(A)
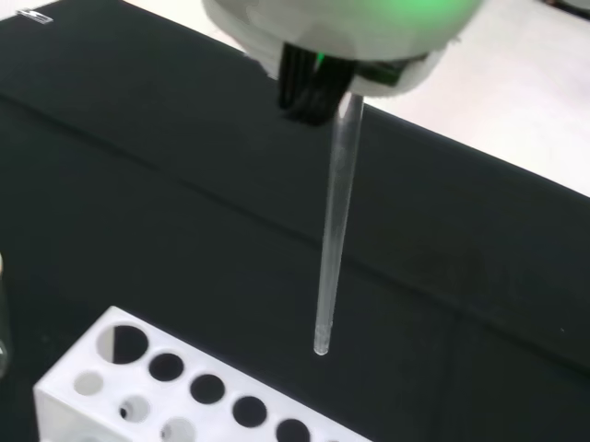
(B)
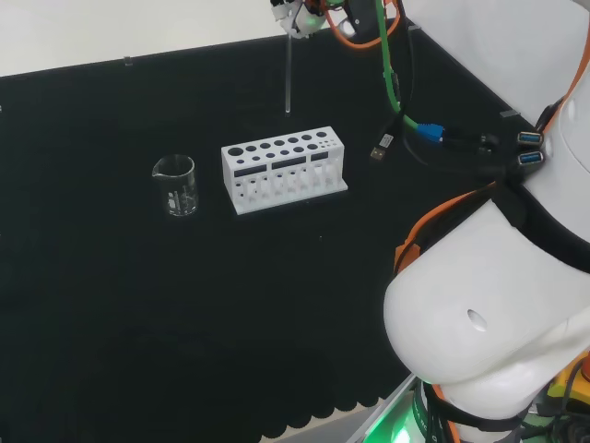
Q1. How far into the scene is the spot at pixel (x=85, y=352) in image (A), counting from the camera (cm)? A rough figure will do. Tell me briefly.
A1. Somewhere near 33 cm.

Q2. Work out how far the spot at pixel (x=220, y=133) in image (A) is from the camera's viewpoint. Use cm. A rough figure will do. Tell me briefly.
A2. Close to 70 cm.

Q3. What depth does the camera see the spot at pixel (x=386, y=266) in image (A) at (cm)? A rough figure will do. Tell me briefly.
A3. Maybe 59 cm.

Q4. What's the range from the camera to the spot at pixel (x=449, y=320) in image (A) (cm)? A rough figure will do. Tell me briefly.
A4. Around 56 cm.

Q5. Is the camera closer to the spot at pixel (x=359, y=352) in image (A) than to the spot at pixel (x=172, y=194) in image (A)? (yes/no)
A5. Yes

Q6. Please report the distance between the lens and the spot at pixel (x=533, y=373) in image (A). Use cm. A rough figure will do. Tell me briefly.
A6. 53 cm or so.

